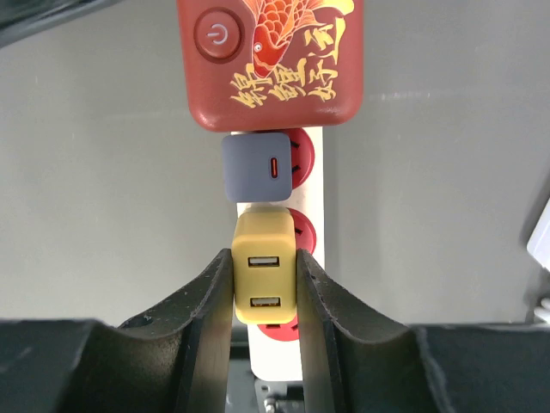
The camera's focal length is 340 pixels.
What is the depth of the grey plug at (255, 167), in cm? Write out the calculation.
Physical size ≈ 2.8 cm
Edge pixels: (223, 168), (291, 166)
Size in the image = √((291 − 223)² + (168 − 166)²) = 68 px
Distance = focal length × physical size / size in the image = 340 × 2.8 / 68 = 14.0 cm
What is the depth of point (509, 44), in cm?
18.2
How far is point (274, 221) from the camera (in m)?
0.14
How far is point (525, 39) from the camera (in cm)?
18.1
